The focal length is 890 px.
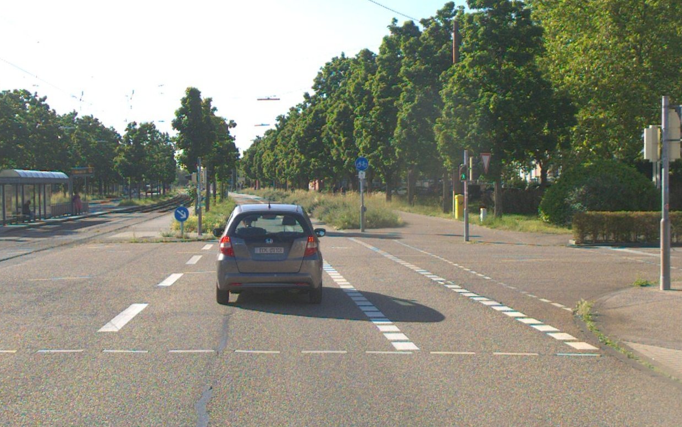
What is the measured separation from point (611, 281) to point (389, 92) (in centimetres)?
4766

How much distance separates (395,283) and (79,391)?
1070 centimetres

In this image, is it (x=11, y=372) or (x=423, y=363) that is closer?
(x=11, y=372)

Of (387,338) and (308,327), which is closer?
(387,338)

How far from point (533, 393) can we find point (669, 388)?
131 cm

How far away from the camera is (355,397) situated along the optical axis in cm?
733

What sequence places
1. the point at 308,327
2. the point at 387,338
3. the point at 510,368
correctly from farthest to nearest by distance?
the point at 308,327 → the point at 387,338 → the point at 510,368

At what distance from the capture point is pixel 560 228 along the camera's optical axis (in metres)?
37.7

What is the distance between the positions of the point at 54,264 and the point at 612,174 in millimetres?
26303

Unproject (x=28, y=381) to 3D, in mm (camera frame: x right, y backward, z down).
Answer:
(-2820, -7902, 1438)

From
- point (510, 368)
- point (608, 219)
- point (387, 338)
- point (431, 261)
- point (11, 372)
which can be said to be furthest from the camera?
point (608, 219)

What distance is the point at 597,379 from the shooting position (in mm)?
8374

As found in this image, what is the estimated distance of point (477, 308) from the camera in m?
13.8

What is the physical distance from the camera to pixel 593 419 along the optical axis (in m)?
6.72

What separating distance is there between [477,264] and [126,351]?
14252mm

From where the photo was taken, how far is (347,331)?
36.3 ft

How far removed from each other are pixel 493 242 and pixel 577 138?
1599 centimetres

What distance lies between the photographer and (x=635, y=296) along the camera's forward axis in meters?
15.0

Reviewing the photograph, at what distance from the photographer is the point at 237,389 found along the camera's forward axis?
759 cm

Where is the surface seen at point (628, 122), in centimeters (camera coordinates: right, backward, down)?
(1618, -5068, -487)

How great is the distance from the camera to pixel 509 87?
44.1 m

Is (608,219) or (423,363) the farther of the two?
(608,219)

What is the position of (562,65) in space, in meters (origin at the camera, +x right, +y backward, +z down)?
(11.56, -46.90, -7.35)
